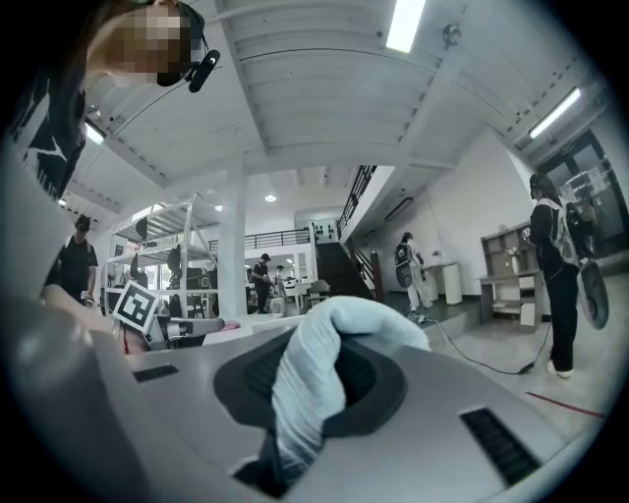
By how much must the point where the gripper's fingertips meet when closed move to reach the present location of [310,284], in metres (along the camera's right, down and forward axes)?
(-0.156, 0.693, 3.188)

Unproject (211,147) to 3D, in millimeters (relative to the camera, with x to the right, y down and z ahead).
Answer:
(-1444, -1424, 1517)

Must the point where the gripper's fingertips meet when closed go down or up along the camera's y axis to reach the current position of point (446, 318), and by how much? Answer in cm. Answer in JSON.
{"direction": "down", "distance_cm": 88.0}

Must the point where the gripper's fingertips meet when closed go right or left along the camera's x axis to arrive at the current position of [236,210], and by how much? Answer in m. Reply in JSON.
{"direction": "left", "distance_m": 0.930}

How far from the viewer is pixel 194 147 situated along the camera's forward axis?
140.9 centimetres

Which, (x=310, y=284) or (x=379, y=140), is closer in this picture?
(x=379, y=140)

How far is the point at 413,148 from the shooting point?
1.777 m

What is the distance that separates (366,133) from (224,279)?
8.276ft

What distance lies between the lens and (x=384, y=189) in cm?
258.9

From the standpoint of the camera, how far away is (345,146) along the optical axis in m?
1.788

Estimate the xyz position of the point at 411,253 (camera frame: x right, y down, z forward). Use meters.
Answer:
(1.651, 0.041, 2.339)

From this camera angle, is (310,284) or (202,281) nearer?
(202,281)

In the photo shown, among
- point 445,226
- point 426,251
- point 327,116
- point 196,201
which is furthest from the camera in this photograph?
point 426,251

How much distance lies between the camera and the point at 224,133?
137.1 cm

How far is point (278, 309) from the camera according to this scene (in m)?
3.481

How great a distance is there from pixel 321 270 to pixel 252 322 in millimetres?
2614

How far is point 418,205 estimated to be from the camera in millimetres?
3114

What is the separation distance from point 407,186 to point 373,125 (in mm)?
1833

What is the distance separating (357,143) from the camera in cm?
179.4

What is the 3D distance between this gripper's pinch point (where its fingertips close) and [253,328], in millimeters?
532

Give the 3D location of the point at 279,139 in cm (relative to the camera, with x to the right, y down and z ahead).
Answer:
(-49.8, -149.3, 164.6)

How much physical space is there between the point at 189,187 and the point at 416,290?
4156 millimetres

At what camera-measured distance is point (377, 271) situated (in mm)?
3367

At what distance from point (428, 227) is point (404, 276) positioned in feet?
5.034

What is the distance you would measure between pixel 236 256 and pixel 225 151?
1536mm

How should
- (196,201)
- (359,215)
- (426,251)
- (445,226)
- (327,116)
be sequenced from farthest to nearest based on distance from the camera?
(359,215) → (426,251) → (445,226) → (327,116) → (196,201)
